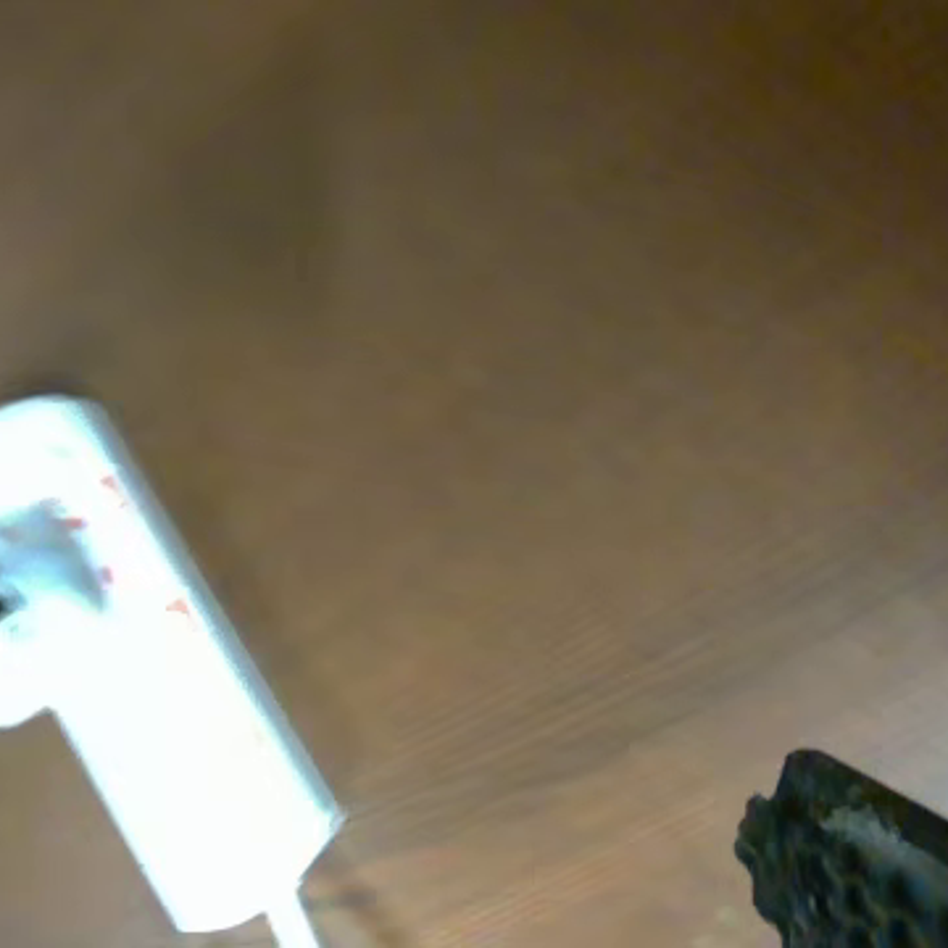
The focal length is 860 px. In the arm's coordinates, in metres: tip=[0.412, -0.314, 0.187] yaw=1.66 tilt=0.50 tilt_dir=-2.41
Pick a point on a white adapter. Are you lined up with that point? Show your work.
White adapter: pixel (117, 654)
Spot straight below the gripper: (558, 558)
Gap right in the picture ~ -0.153 m
Gap up in the picture ~ -0.040 m
Picture right, in the arm's axes = (cos(yaw), sin(yaw)) = (cos(1.66), sin(1.66)) = (-0.089, 0.996)
Picture up, in the arm's axes = (-sin(yaw), cos(yaw)) = (-0.996, -0.089)
Move = gap right * picture right + gap up * picture up = -0.153 * (-0.089, 0.996) + (-0.040) * (-0.996, -0.089) = (0.053, -0.149) m
Target = tip + move = (0.412, -0.314) + (0.053, -0.149) = (0.465, -0.463) m
Length of the move = sqrt(0.053**2 + (-0.149)**2) = 0.158 m
Lined up (within 0.02 m)? 0.158 >= 0.02, so no
